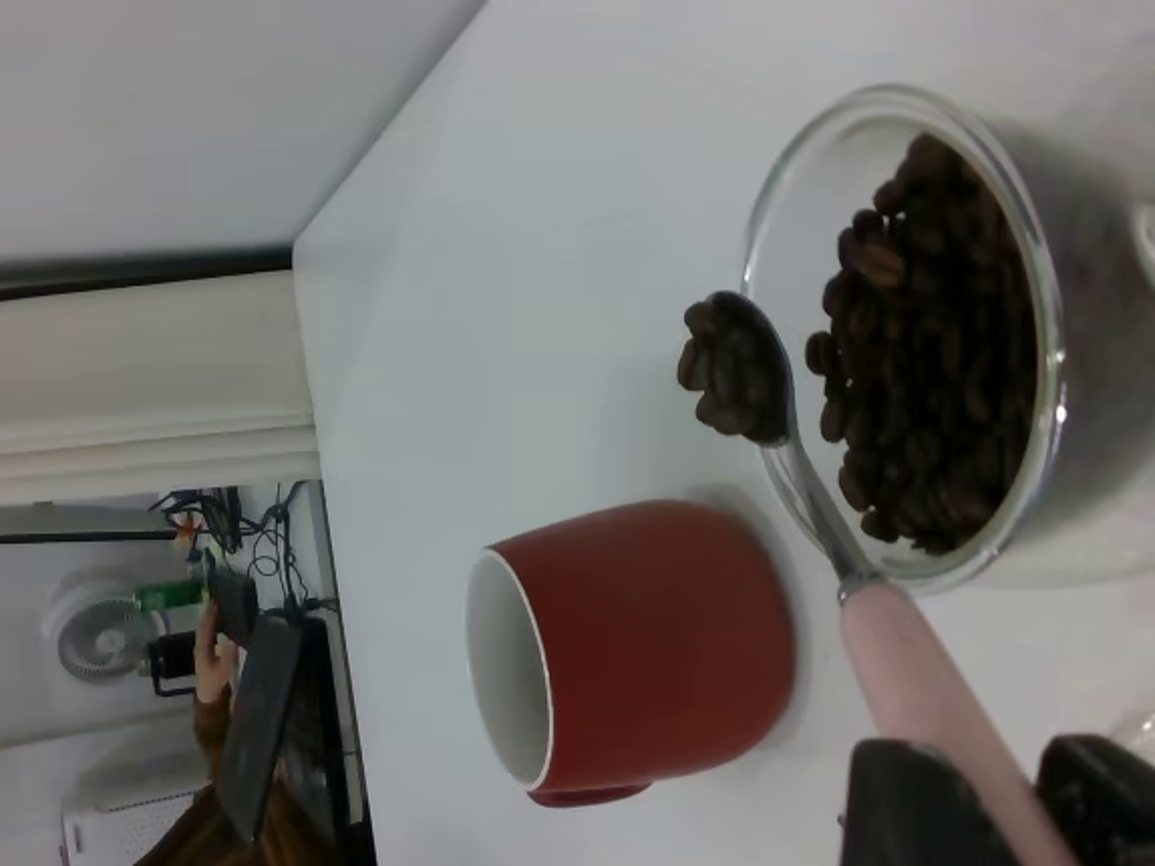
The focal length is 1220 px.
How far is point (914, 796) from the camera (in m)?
0.11
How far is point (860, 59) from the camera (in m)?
0.33
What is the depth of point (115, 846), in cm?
280.6
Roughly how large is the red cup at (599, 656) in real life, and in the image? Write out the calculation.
Physical size ≈ 11.0 cm
Endpoints: (475, 692), (784, 604)
Size in pixels = √((784 − 475)² + (692 − 604)²) = 321 px
